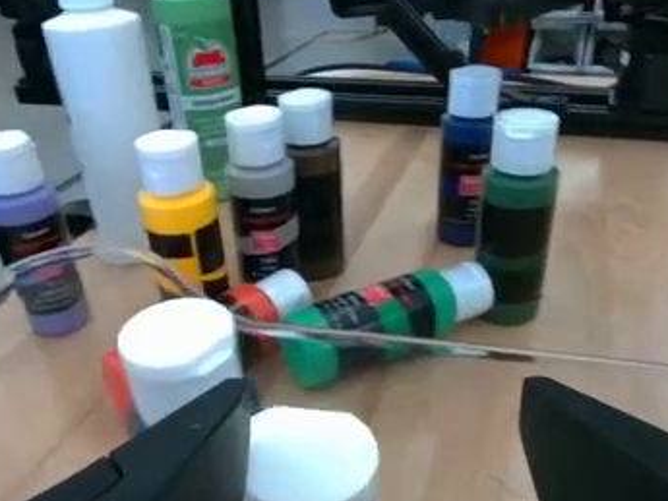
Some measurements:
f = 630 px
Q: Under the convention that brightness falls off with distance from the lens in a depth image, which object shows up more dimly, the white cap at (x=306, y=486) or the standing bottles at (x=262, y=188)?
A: the standing bottles
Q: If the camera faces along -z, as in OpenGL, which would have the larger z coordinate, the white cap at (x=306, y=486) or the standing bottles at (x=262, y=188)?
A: the white cap
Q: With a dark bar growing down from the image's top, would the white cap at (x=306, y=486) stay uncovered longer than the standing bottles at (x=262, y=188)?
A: yes
